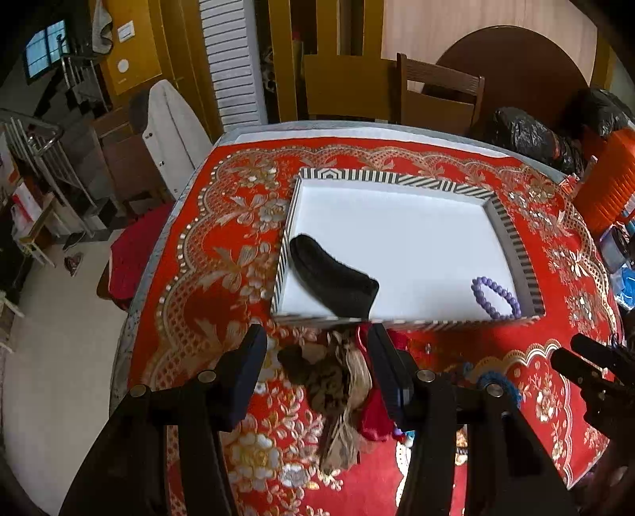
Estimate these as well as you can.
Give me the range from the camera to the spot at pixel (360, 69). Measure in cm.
67.4 centimetres
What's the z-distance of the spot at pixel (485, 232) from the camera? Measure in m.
0.309 metres
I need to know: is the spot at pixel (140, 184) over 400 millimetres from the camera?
yep
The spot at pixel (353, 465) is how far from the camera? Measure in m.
0.164 metres
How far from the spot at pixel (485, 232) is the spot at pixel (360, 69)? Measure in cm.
77.2 centimetres
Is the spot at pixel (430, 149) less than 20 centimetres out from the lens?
nope
